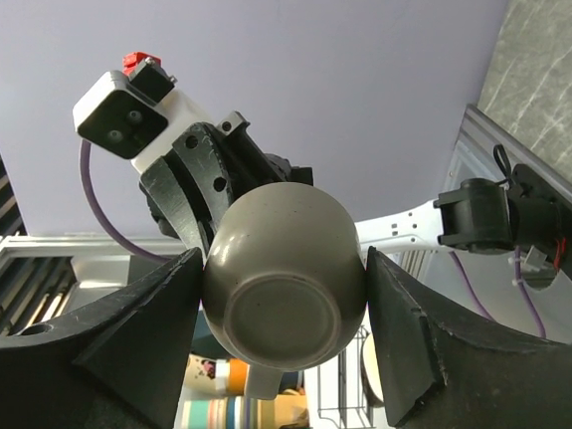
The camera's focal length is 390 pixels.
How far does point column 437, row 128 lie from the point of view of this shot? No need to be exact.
29 in

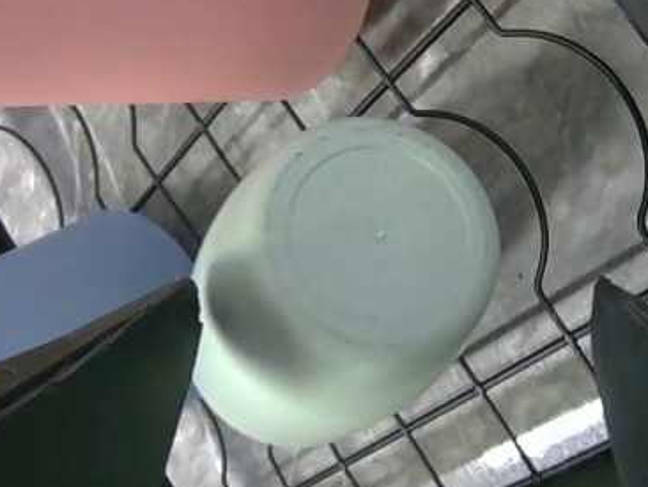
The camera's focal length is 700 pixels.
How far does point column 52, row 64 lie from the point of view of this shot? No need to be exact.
6 in

